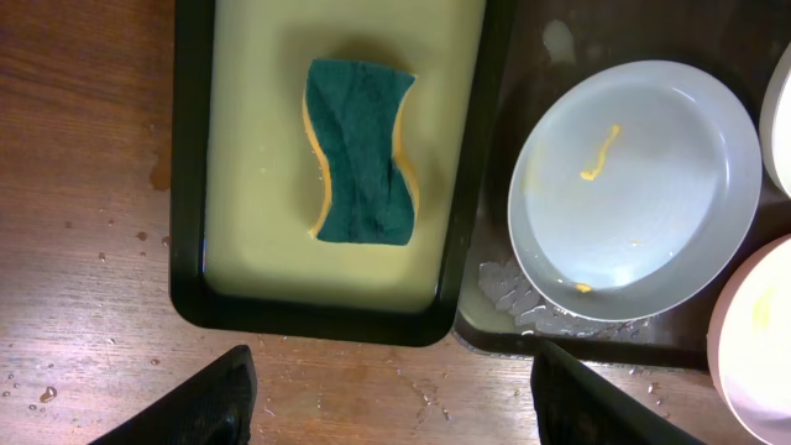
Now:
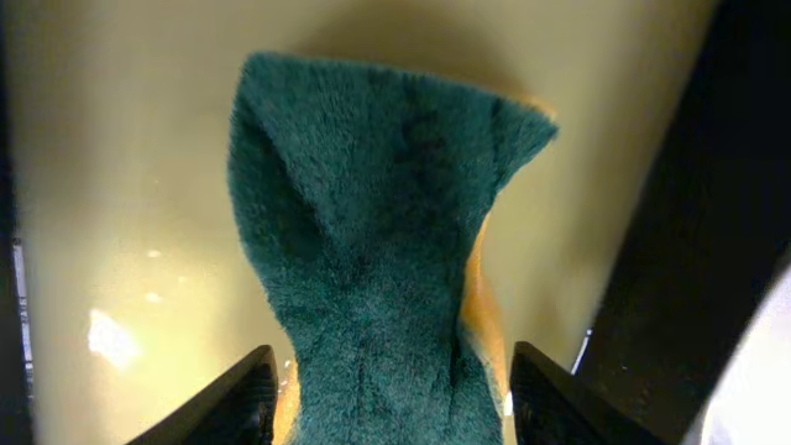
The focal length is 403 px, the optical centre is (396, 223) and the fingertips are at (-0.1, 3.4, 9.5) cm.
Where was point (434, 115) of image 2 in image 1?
[371, 75]
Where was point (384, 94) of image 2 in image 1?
[357, 71]
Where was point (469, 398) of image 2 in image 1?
[397, 185]
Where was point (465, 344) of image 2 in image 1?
[393, 164]
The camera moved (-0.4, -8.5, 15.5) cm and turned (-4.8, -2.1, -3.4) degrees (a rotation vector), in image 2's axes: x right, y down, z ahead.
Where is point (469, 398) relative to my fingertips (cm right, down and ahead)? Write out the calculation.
Same point in image 1: (397, 185)
Lens distortion: small
With the camera's turn undone = (397, 185) rotated by (4.8, 2.1, 3.4) degrees = (415, 151)
Parallax in y = 151 − 398 = -247 px
Pixels from centre = 151 − 223 = -72 px
Depth = (focal length × move down − pixels from centre × move ahead) ÷ parallax = (403 × (-8.5) − (-72) × 15.5) ÷ (-247) = (-3425.5 − (-1116)) ÷ (-247) = -2309.5 ÷ (-247) = 9.4 cm
Right of the camera = (x − centre x) × depth ÷ focal length = (469 − 396) × 9.4 ÷ 403 = 1.7 cm
Down from the camera = (y − centre y) × depth ÷ focal length = (398 − 223) × 9.4 ÷ 403 = 4.1 cm
Offset = (right, down, depth) − fingertips = (1.7, 4.1, 9.4) − (-0.1, 3.4, 9.5) = (1.8, 0.7, -0.1) cm
Is that point where the fingertips would close? yes
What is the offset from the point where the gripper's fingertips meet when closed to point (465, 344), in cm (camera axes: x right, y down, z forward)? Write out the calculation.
Same point in image 1: (393, 164)
Lens distortion: small
With the camera's turn undone = (393, 164) rotated by (4.8, 2.1, 3.4) degrees = (412, 129)
Parallax in y = 129 − 344 = -215 px
Pixels from centre = 129 − 223 = -94 px
Depth = (focal length × move down − pixels from centre × move ahead) ÷ parallax = (403 × (-8.5) − (-94) × 15.5) ÷ (-215) = (-3425.5 − (-1457)) ÷ (-215) = -1968.5 ÷ (-215) = 9.2 cm
Right of the camera = (x − centre x) × depth ÷ focal length = (465 − 396) × 9.2 ÷ 403 = 1.6 cm
Down from the camera = (y − centre y) × depth ÷ focal length = (344 − 223) × 9.2 ÷ 403 = 2.8 cm
Offset = (right, down, depth) − fingertips = (1.6, 2.8, 9.2) − (-0.1, 3.4, 9.5) = (1.7, -0.6, -0.3) cm
Is that point where the fingertips would close? yes
